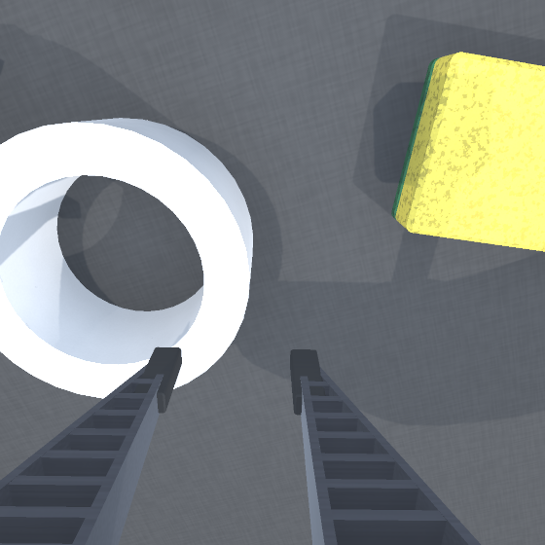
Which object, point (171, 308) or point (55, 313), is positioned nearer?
point (55, 313)

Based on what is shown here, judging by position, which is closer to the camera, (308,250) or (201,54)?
(201,54)

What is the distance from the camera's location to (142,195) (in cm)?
19.6

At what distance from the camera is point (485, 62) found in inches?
6.08

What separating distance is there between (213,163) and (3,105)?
0.094 m

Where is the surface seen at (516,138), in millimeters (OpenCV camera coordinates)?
(94, -52, 164)

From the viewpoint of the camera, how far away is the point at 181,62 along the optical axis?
0.176 m

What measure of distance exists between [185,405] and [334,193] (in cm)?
14.2

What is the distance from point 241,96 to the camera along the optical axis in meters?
0.181

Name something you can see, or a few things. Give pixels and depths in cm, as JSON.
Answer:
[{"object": "sponge", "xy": [477, 154], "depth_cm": 16.6}]

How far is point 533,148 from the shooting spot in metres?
0.166

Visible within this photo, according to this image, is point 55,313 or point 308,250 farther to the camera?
point 308,250

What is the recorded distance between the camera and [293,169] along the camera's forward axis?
19.3 centimetres

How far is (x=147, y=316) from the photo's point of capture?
0.212m

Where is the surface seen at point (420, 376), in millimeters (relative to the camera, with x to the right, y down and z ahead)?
(82, 57, 235)

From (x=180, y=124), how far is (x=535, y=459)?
0.909 feet

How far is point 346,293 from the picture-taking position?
216mm

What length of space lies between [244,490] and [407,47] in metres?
0.255
